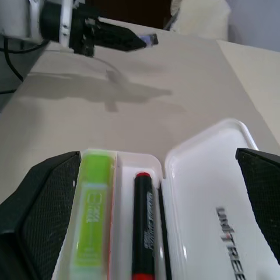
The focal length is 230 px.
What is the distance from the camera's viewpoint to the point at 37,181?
2.70 inches

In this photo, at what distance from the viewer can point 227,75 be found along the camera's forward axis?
1.545ft

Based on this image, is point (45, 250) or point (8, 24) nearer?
point (45, 250)

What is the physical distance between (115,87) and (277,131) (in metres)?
0.265

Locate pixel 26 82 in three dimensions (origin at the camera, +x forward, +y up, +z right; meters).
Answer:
(0.324, 0.081, -0.160)

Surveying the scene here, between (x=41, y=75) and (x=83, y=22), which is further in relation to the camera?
(x=41, y=75)

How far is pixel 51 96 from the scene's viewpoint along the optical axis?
311 mm

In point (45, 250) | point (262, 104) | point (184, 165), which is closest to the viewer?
point (45, 250)

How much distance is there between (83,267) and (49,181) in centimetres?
12.7

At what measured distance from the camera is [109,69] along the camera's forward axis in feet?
1.274

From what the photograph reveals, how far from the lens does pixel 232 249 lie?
0.508ft

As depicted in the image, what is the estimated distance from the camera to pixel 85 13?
0.267m

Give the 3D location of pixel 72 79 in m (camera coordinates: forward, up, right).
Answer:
(0.350, 0.093, -0.104)

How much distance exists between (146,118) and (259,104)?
230mm

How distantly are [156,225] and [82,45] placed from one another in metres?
0.228

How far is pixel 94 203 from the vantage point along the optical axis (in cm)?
19.6

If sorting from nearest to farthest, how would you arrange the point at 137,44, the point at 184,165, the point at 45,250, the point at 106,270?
the point at 45,250, the point at 106,270, the point at 184,165, the point at 137,44

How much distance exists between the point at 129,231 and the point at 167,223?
0.118 feet

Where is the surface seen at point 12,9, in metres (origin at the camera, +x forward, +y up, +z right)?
(0.247, 0.143, -0.139)

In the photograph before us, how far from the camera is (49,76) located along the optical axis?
0.344 meters

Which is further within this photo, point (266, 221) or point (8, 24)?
point (8, 24)

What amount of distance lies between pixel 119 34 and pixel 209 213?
0.226 meters

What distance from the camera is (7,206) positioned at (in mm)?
61
